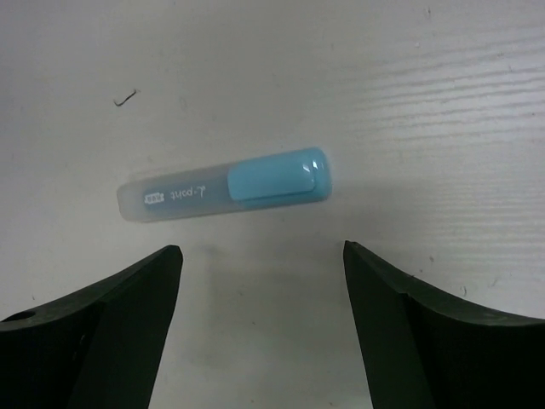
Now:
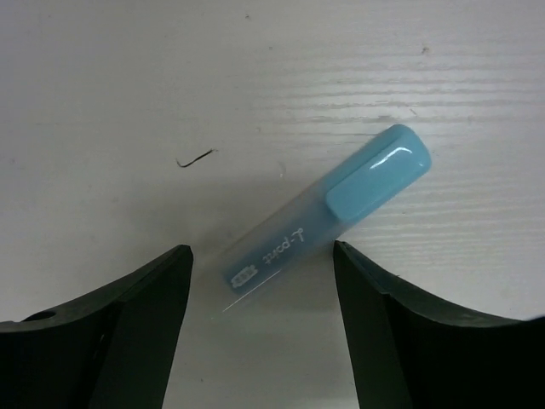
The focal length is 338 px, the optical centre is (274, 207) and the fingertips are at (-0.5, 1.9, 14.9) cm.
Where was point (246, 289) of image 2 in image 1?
[156, 210]
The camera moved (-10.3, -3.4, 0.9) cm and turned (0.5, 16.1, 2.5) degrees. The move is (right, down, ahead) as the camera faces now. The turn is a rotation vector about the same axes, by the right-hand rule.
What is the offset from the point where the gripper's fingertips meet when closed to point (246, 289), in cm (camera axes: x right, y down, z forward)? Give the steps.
Same point in image 1: (156, 210)
Lens distortion: small
Corrected for the turn = (156, 210) rotated by (-0.5, -16.1, -2.5) degrees = (35, 222)
Shift in x = 35 - 246 = -211 px
Pixels from centre = 35 - 274 = -239 px
Depth = (focal length * move right - pixels from centre * move ahead) / shift = (338 * (-10.3) - (-239) * 0.9) / (-211) = (-3481.4 - (-215.1)) / (-211) = -3266.3 / (-211) = 15.5 cm
Right of the camera = (x - centre x) * depth / focal length = (246 - 274) * 15.5 / 338 = -1.3 cm
Down from the camera = (y - centre y) * depth / focal length = (289 - 207) * 15.5 / 338 = 3.8 cm
From the fingertips = (right, down, depth) - fingertips = (-1.3, 3.8, 15.5) - (-0.5, 1.9, 14.9) = (-0.8, 1.9, 0.6) cm
Would closing now pinch that exact spot? maybe
